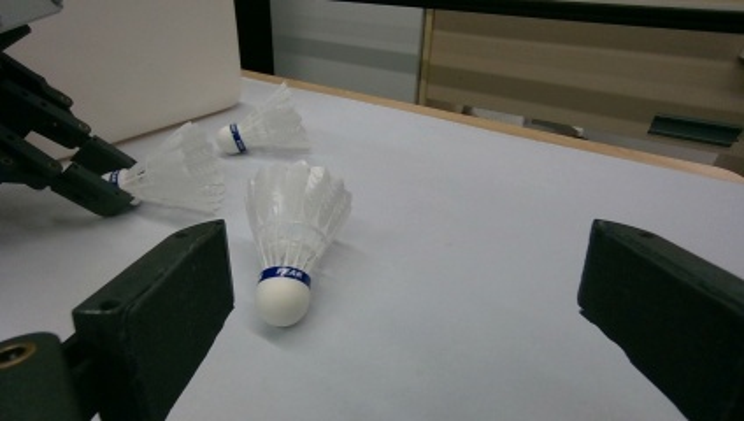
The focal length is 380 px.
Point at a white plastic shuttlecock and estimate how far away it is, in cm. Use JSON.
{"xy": [299, 200], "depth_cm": 19.9}
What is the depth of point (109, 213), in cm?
25.2
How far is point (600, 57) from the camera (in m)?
1.191
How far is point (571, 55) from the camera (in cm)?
123.0
